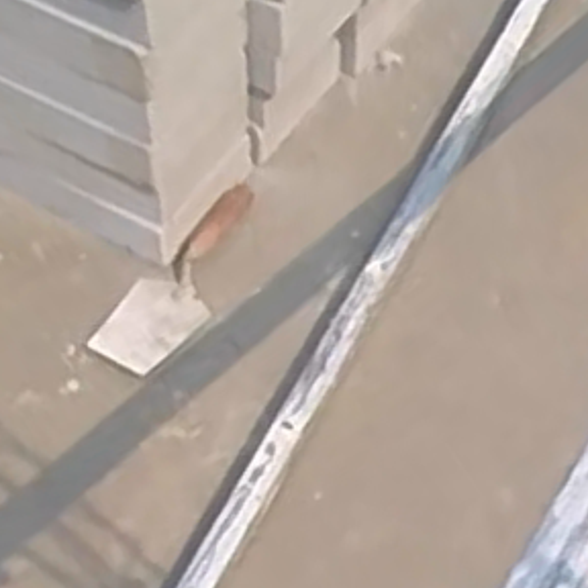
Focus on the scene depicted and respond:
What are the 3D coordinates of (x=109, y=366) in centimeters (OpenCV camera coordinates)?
(-23.1, 9.1, 160.8)

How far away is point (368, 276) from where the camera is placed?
5.340 ft

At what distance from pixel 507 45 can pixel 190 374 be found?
68.9 centimetres

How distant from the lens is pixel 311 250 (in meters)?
1.720

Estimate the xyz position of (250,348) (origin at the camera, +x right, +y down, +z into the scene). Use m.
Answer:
(-0.055, 0.068, 1.622)

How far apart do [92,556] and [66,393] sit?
0.231 m

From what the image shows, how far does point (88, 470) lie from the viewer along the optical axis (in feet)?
4.991

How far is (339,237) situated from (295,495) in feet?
1.287

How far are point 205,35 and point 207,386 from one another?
423 mm

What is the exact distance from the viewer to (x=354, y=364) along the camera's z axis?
1566 mm

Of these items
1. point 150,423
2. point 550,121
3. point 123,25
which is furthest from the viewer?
point 550,121

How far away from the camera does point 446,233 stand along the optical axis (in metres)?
1.680

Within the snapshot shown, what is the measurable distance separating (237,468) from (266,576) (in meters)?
0.126

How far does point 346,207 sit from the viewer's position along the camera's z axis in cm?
179.4

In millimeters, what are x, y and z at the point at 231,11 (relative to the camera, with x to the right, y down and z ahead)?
(-73, -331, 1522)

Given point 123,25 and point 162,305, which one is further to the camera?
point 162,305

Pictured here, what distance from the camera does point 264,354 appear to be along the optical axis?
1.609 m

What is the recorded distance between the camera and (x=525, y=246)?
5.528 ft

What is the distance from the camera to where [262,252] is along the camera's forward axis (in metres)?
1.730

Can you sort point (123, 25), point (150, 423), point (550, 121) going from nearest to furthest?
point (123, 25)
point (150, 423)
point (550, 121)

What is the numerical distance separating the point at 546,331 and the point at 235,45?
20.32 inches

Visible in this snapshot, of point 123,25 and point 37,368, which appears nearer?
point 123,25

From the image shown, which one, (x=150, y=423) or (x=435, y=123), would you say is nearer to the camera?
(x=150, y=423)
